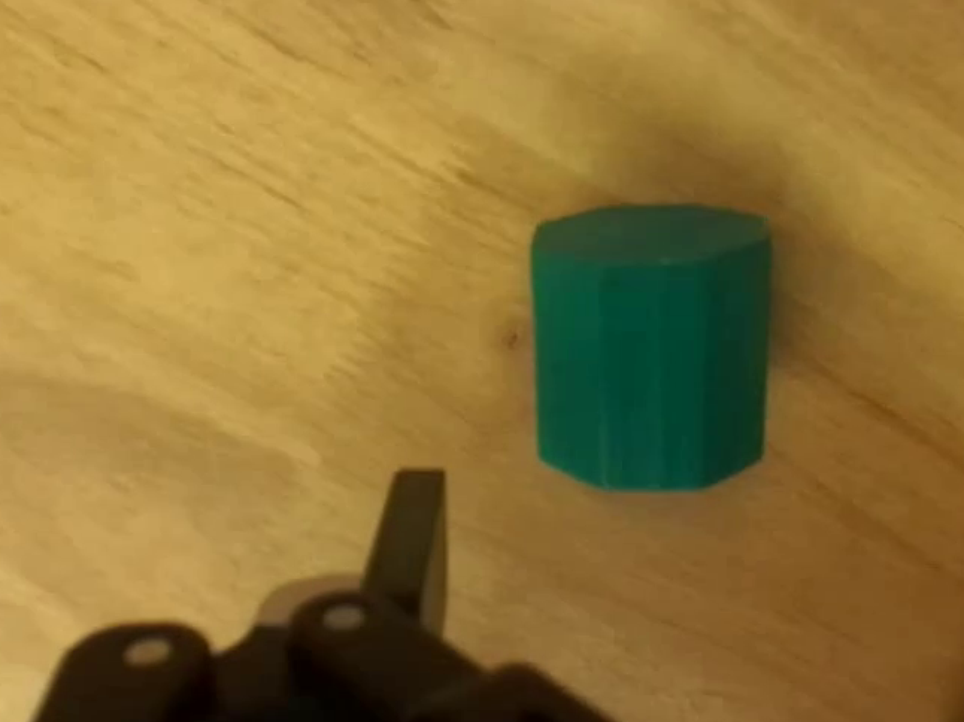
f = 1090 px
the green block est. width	1.4 inches
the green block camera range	6.3 inches
